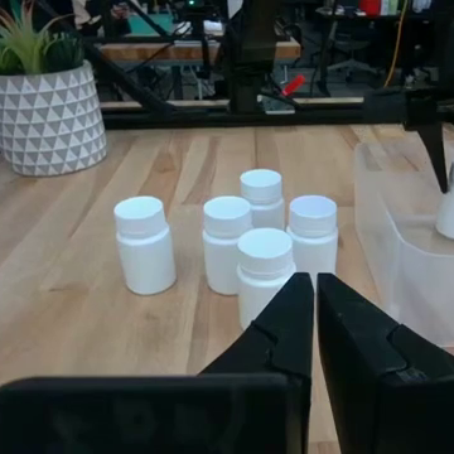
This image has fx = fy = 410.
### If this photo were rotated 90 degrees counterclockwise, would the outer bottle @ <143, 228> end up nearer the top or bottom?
bottom

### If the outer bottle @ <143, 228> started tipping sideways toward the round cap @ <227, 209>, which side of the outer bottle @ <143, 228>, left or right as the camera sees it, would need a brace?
right

